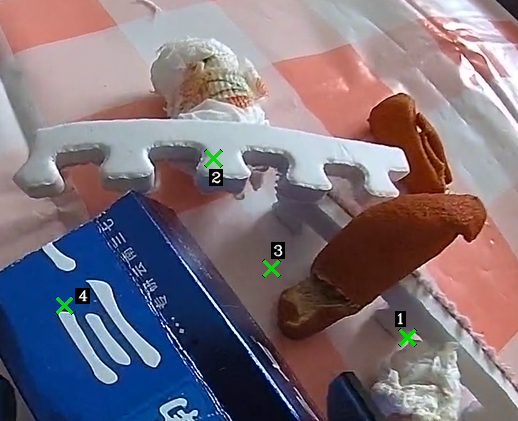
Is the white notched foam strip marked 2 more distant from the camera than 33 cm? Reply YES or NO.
NO
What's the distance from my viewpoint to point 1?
15.9 cm
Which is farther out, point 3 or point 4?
Point 3
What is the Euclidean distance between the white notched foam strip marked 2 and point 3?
5.0 cm
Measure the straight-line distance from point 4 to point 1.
12.1 cm
